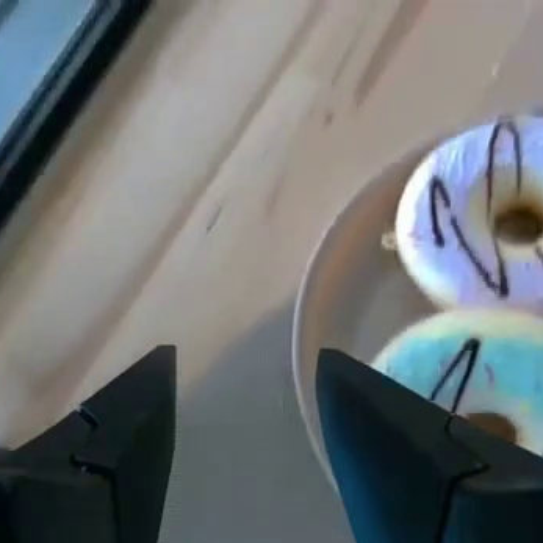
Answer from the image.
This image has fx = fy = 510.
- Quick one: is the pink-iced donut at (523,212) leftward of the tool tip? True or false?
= False
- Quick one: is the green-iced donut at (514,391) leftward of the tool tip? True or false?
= False
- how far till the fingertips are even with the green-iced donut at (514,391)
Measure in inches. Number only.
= 1.3
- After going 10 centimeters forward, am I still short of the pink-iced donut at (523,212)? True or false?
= False
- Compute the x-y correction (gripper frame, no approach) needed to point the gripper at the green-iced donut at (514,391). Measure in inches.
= right by 3.2, down by 1.0
